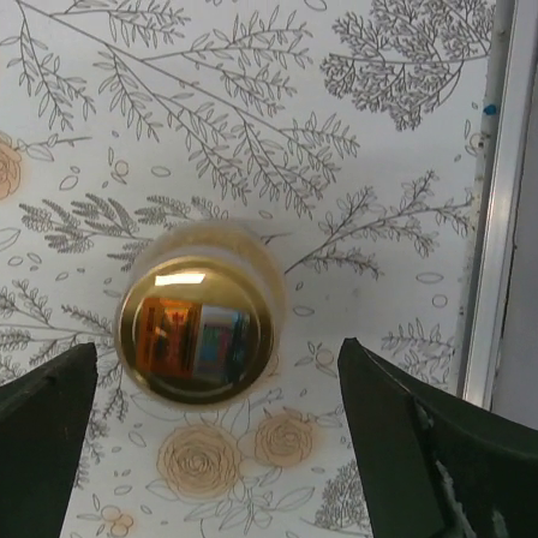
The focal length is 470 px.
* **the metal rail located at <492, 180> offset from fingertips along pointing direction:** 0.082 meters
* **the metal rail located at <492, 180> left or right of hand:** right
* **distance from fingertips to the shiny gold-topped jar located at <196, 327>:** 0.042 meters
